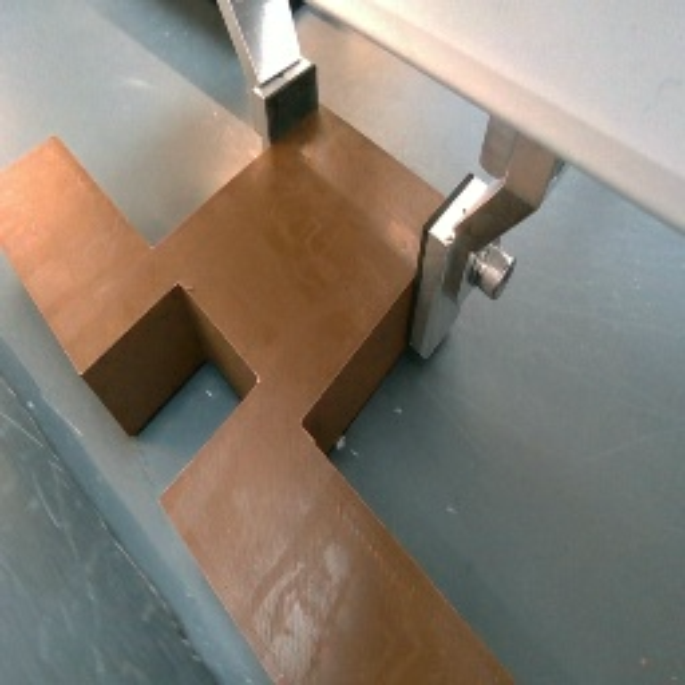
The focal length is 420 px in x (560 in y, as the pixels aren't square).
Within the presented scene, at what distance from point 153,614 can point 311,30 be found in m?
0.213

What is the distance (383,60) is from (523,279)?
11.4 cm

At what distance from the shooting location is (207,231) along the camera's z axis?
0.432ft

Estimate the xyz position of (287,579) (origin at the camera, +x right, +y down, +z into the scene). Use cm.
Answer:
(-1.0, 3.7, 8.7)

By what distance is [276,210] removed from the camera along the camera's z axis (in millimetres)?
135

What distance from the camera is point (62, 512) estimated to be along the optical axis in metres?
0.110

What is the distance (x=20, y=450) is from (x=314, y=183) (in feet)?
0.346

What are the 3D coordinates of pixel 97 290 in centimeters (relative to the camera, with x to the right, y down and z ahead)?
(-7.0, -1.1, 12.2)

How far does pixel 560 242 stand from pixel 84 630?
17.8 cm

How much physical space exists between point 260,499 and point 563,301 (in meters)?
0.119

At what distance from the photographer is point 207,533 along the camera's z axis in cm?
9.2

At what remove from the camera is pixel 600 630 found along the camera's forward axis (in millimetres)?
108

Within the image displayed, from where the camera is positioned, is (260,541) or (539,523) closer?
(260,541)

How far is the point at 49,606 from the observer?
9.5 centimetres

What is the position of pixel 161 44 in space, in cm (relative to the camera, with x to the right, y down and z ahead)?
(-9.0, -11.7, 21.6)

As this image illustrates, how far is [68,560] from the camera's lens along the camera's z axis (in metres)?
0.103

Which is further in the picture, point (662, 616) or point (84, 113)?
point (84, 113)

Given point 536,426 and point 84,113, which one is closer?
point 536,426

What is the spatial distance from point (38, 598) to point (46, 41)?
22.0 cm

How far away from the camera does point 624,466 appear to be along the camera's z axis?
12.5 centimetres

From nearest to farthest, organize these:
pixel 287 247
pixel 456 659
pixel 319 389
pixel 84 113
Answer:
1. pixel 456 659
2. pixel 319 389
3. pixel 287 247
4. pixel 84 113

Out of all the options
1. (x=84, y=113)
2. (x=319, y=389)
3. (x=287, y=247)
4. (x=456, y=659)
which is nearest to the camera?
(x=456, y=659)

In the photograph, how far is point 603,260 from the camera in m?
0.157
